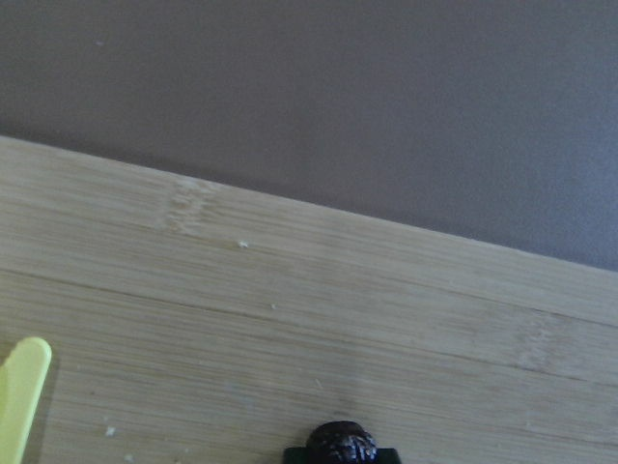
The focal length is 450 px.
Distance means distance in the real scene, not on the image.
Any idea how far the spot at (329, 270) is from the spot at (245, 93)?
7.3 cm.

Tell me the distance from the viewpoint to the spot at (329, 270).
16.6 cm.

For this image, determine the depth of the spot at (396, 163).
17.7 cm.

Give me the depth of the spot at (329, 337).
16.6 cm.

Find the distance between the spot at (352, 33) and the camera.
17.4 cm.

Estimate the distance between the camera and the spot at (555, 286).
18.0 cm.

